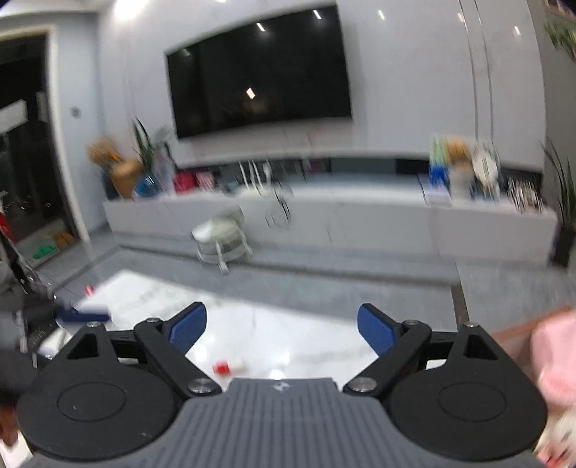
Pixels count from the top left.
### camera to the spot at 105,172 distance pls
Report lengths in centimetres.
208.4 centimetres

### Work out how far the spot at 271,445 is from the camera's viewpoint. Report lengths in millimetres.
38 millimetres

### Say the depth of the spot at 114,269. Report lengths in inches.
63.1 inches

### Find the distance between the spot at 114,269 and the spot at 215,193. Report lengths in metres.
0.893 metres

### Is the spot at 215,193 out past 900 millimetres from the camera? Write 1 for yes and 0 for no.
1

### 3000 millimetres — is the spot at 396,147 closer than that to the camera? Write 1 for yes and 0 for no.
1

